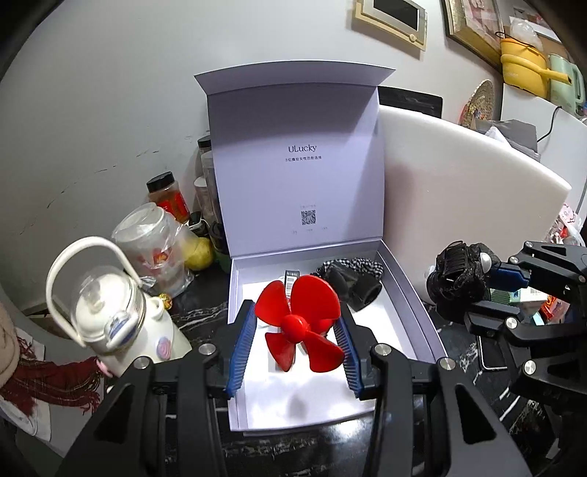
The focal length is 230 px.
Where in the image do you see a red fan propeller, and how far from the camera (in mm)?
(301, 322), 97 mm

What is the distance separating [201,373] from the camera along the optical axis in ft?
0.209

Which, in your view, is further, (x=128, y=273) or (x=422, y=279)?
(x=422, y=279)

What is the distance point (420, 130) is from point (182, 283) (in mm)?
406

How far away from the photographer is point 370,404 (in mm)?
196

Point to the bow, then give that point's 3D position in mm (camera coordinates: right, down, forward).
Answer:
[458,276], at (88, 15, 95)

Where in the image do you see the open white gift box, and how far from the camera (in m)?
(414, 315), 0.243 m

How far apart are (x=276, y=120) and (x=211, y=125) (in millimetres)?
81

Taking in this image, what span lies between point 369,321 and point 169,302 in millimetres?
295

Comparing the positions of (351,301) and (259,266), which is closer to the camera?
(351,301)

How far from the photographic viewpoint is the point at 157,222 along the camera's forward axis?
27.0cm

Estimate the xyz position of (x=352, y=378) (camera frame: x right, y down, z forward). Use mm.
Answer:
(23, 50, 73)

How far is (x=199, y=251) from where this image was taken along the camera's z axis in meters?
0.345

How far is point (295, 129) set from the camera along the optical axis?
250mm

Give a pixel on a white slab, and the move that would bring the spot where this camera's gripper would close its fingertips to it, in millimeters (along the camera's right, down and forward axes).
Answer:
(458, 184), offset (187, -107, 65)

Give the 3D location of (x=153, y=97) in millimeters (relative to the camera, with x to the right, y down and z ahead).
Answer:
(-268, -291, 297)

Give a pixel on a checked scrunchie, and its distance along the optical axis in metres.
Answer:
[361, 263], 0.316 metres

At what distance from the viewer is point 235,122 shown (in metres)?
0.238

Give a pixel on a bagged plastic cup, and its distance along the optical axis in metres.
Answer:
[154, 241], 0.267 metres

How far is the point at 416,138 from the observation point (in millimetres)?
213

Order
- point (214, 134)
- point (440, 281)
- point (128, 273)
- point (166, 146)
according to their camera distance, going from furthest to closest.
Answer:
point (166, 146), point (214, 134), point (128, 273), point (440, 281)

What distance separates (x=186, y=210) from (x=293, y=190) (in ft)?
0.890

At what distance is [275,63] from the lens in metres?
0.174
